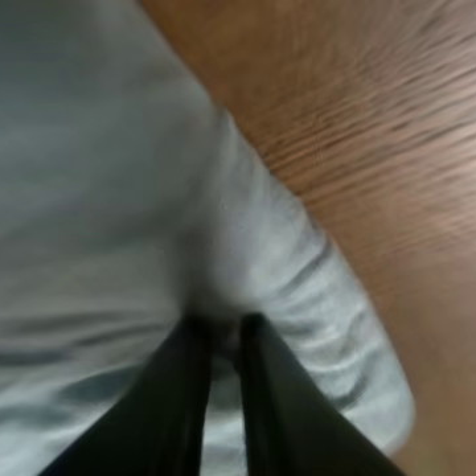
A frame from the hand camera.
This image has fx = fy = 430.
How far ahead of your fingertips is the garment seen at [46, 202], counting only the way the gripper faces? I need it in cm. Leave out the unit.
1.0
Do I correct left or right to get aligned with the garment?
left
Looking through the wrist camera, do I go up or down to face the garment head-on?
up
